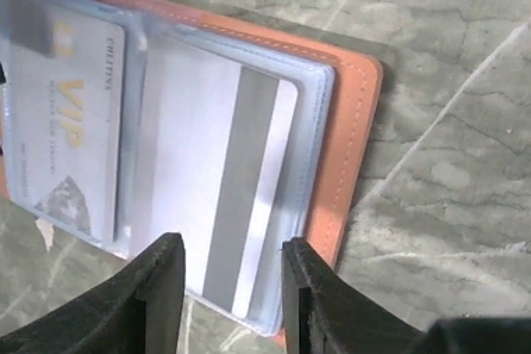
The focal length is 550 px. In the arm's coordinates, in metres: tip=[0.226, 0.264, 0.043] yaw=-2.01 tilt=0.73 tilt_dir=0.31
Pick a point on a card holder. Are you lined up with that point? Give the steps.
Card holder: at (151, 116)
Spot straight below the gripper: (285, 209)
Offset right in the picture ≈ -0.050 m
Offset up in the picture ≈ 0.022 m
Picture right, in the arm's axes = (cos(yaw), sin(yaw)) = (cos(-2.01), sin(-2.01)) = (-0.425, -0.905)
Picture up, in the arm's axes = (-sin(yaw), cos(yaw)) = (0.905, -0.425)
Move = offset right × picture right + offset up × picture up = -0.050 × (-0.425, -0.905) + 0.022 × (0.905, -0.425) = (0.041, 0.036) m
Goal = tip + move = (0.226, 0.264) + (0.041, 0.036) = (0.267, 0.300) m
Length of the move = √(0.041² + 0.036²) = 0.055 m
Lined up (within 0.02 m)? 0.055 ≥ 0.02, so no
